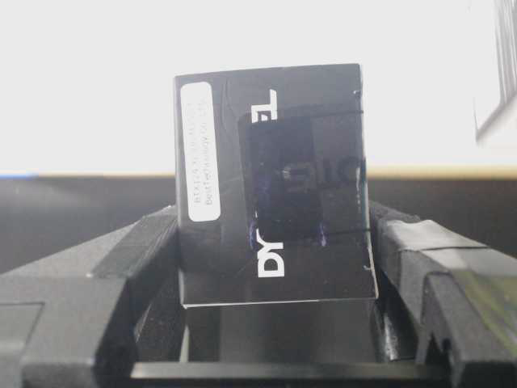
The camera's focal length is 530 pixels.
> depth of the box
roughly 0.121 meters
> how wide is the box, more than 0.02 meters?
yes
